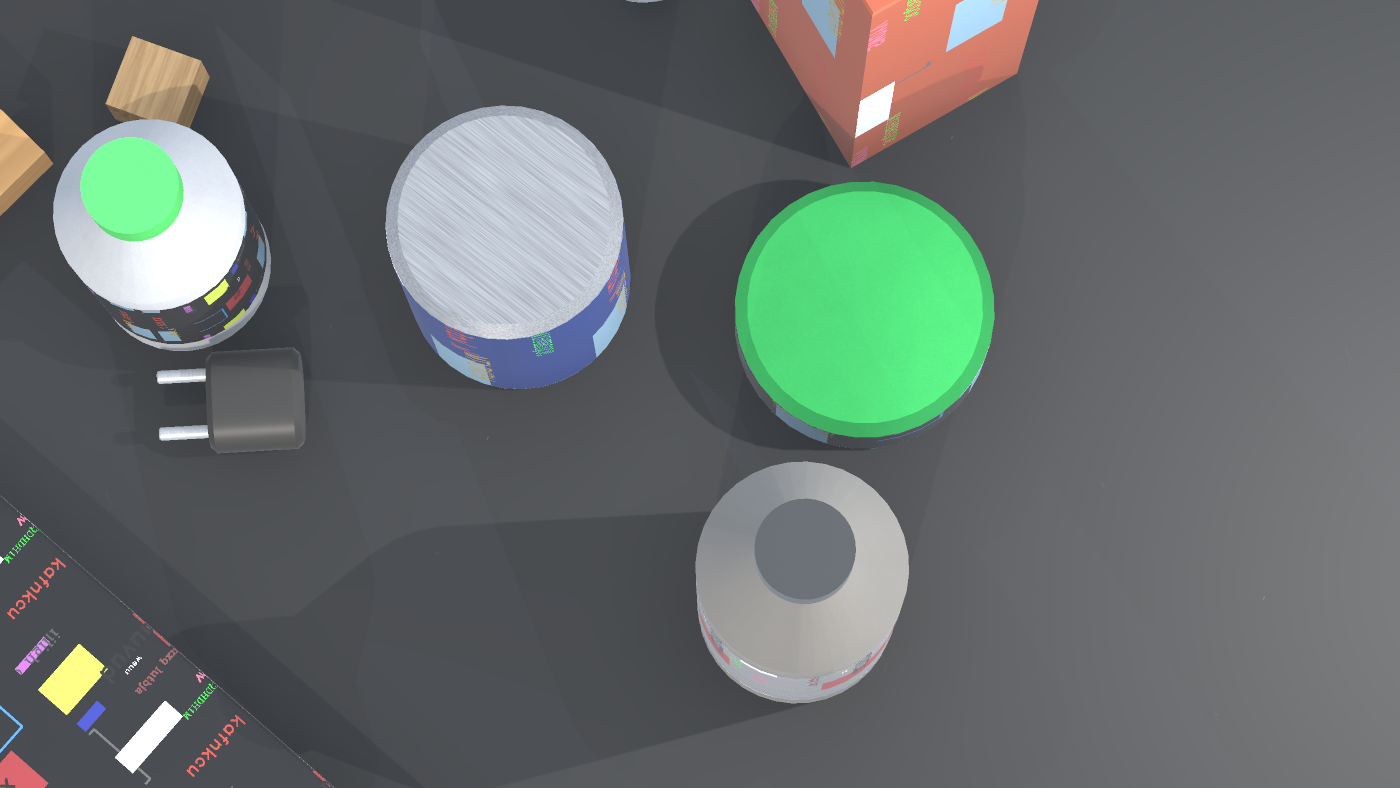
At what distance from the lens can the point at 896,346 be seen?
1.43m

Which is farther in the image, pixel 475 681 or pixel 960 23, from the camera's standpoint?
pixel 475 681

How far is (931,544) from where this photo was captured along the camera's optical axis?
4.778 ft

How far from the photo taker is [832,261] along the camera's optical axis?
143.5 centimetres

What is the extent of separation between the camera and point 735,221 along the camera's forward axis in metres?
1.47

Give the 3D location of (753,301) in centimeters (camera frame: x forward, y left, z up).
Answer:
(143.3, -1.7, 3.0)

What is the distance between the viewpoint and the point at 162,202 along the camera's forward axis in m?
1.34

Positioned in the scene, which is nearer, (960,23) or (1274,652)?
(960,23)

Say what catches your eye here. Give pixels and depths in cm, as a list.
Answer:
- block (157, 85): 145.6 cm

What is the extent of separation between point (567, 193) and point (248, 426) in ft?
0.50

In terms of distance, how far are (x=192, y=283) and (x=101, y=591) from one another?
0.12 meters

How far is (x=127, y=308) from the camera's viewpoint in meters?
1.39

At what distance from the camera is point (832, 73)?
139.6 centimetres

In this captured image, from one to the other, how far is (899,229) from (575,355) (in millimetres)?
114

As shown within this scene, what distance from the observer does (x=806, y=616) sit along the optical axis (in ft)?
4.32

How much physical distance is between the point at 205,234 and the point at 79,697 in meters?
0.17

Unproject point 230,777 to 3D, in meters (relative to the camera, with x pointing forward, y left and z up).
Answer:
(1.424, 0.152, -0.124)
